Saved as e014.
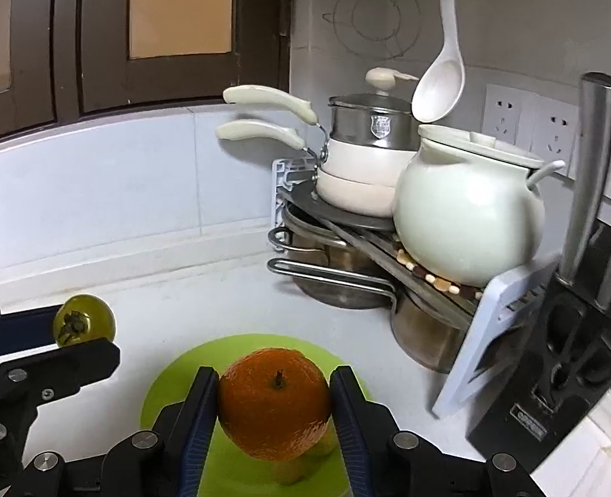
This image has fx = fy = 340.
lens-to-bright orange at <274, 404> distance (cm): 10
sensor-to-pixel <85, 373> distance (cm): 10
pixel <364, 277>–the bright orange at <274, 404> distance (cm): 34
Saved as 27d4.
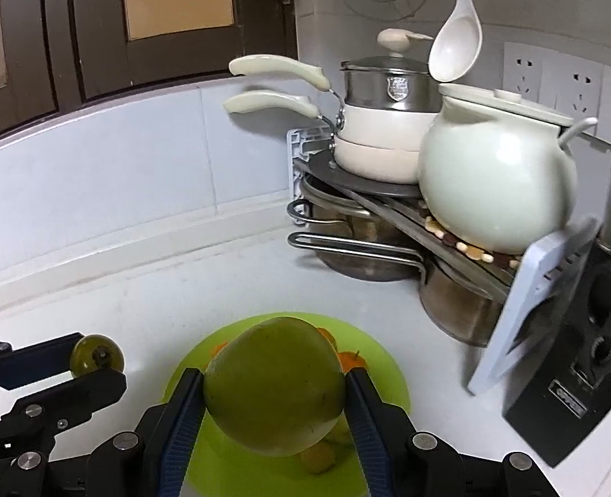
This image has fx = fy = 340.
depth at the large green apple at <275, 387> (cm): 10
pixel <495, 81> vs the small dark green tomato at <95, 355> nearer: small dark green tomato at <95, 355>
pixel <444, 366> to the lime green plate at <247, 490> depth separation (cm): 12
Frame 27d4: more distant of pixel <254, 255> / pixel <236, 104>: pixel <254, 255>
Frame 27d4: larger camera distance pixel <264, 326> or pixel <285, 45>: pixel <285, 45>
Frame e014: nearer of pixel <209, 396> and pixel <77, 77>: pixel <209, 396>
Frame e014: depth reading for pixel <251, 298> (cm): 48
